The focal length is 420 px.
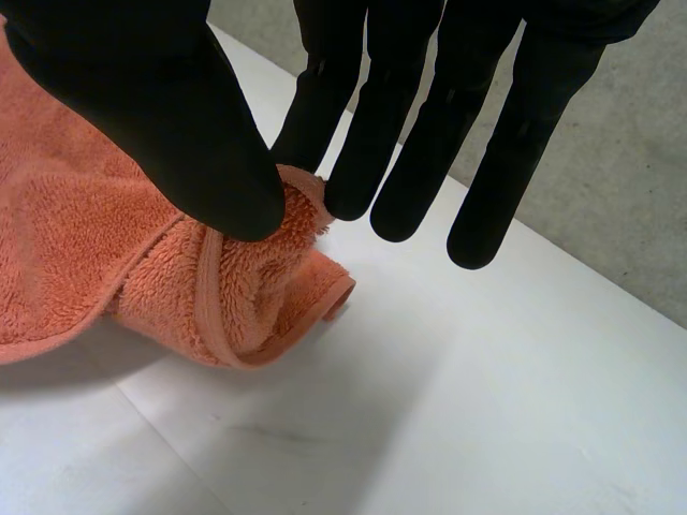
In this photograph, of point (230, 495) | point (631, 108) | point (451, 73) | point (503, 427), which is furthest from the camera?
point (631, 108)

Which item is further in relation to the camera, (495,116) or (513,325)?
(495,116)

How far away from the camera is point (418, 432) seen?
0.738 ft

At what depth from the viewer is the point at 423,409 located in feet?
0.786

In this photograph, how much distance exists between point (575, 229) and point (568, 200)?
0.040m

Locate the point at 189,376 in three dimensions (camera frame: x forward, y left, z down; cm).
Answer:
(19.7, 7.0, 5.7)

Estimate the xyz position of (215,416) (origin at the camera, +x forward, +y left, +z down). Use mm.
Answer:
(186, 55, 72)

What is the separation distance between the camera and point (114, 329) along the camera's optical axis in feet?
0.657

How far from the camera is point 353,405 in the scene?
0.730 ft

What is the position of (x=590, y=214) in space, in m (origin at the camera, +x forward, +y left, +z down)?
(0.542, -0.324, -0.052)

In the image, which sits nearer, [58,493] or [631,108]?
[58,493]

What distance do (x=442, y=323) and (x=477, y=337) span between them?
2.9 centimetres

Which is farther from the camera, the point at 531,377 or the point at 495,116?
the point at 495,116

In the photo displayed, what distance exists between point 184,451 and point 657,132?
0.577 metres

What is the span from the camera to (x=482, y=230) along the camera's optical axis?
12.3cm

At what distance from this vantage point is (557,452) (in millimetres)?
255

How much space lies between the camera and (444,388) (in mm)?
259

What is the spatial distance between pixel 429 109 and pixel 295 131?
42 mm

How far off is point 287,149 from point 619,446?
0.995 ft

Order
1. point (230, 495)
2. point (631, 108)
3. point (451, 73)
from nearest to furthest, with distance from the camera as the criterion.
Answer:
point (451, 73) < point (230, 495) < point (631, 108)

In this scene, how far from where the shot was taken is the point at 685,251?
50.3 centimetres

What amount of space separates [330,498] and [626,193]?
1.718ft

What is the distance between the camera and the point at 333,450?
0.640 feet
